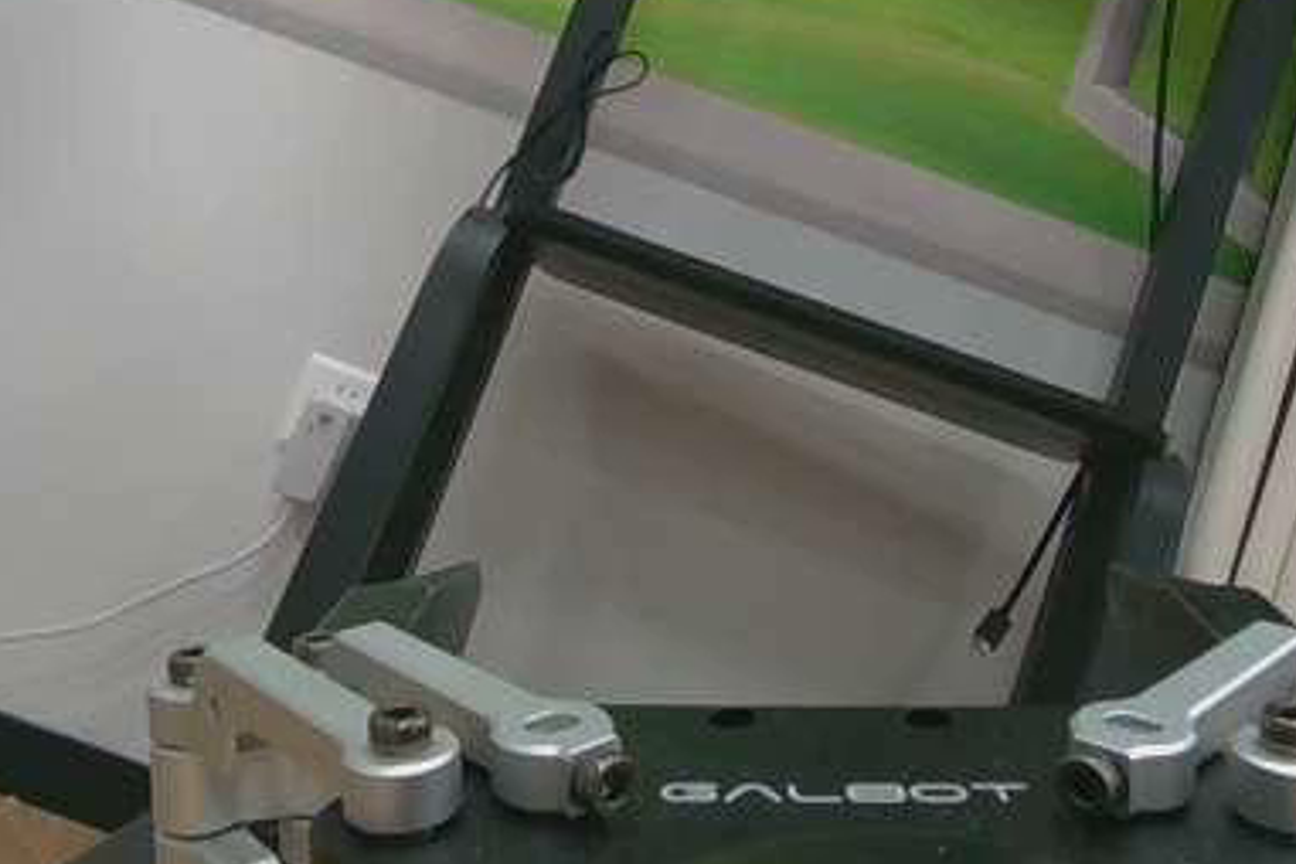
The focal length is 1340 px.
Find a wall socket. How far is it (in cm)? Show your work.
Location: (328, 403)
Opposite edges: (282, 496), (346, 364)
Apparent span = √((346 - 282)² + (496 - 364)²) = 147 px
Actual span ≈ 12.5 cm
Depth = focal length × actual span / apparent span = 1340 × 12.5 / 147 = 113.9 cm
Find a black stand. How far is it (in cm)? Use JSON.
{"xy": [375, 522], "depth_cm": 90.0}
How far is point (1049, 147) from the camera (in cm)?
123.8
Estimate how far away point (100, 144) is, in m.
1.193
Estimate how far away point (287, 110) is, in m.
1.205
